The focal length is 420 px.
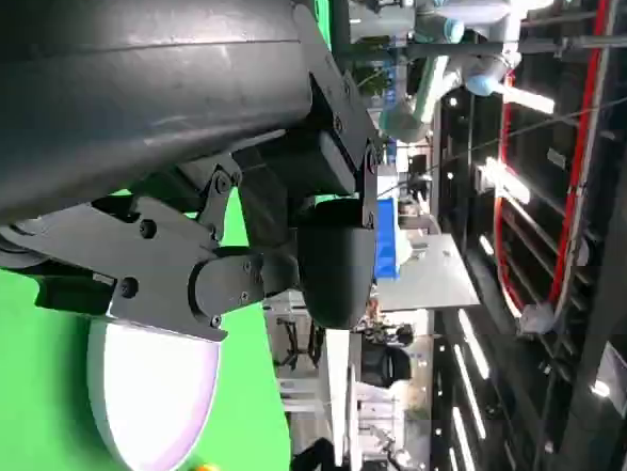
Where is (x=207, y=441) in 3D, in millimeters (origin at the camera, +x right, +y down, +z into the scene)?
(-114, 222, 450)

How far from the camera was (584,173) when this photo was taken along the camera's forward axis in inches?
160.53

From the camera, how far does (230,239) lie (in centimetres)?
57.4

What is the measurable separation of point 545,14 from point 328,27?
5.218 m

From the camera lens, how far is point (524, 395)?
488.0 cm

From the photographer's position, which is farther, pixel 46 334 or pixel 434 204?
pixel 434 204

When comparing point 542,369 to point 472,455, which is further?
point 472,455

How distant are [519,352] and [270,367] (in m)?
5.381

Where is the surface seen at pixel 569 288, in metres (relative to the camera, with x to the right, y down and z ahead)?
(2.722, 0.569, 4.384)

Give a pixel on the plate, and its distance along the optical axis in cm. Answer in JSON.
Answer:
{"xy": [149, 404], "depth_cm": 33.4}

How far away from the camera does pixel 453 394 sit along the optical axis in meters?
5.825

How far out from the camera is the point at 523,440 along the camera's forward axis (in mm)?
5254

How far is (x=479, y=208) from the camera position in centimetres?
644.0

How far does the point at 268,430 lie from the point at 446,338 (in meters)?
5.730

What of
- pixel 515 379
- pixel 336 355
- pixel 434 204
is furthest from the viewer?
pixel 434 204

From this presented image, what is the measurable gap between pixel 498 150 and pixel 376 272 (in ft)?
18.071

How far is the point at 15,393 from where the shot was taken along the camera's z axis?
0.215m

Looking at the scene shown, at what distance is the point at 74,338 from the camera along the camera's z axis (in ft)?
0.855
